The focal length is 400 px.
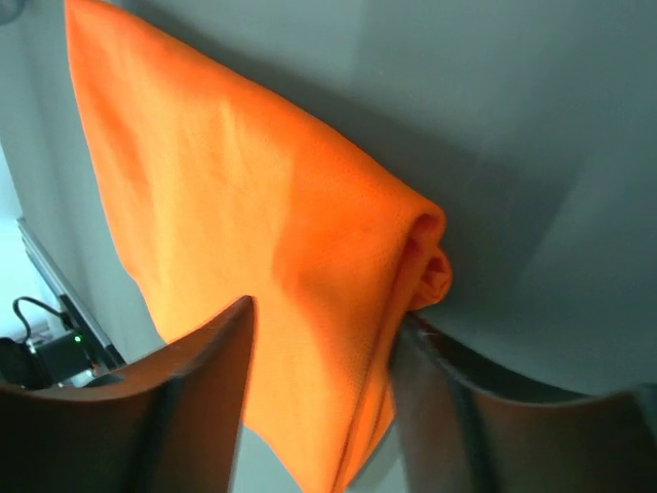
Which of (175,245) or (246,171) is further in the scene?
(175,245)

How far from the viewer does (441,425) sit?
8.0cm

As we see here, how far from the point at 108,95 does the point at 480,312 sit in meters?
0.21

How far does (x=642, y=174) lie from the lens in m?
0.09

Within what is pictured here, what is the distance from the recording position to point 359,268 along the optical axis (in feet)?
0.39

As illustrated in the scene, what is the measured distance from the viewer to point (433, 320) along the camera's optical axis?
142 millimetres

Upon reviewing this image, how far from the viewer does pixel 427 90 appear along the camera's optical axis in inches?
4.54

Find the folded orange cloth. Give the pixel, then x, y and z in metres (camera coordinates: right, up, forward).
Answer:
(236, 195), at (-0.036, 0.021, 0.158)

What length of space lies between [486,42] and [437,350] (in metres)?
0.08

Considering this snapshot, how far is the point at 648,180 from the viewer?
3.45 inches

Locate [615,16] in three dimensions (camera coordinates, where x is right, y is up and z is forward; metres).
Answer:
(0.059, 0.048, 0.082)

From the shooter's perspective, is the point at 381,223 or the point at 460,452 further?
the point at 381,223

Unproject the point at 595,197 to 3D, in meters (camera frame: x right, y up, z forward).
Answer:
(0.064, 0.013, 0.096)

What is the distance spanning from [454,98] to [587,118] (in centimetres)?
3.4

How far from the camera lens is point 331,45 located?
0.13 metres

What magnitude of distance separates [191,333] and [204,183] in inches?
3.36

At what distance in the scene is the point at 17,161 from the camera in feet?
1.78

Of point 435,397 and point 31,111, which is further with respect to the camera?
point 31,111
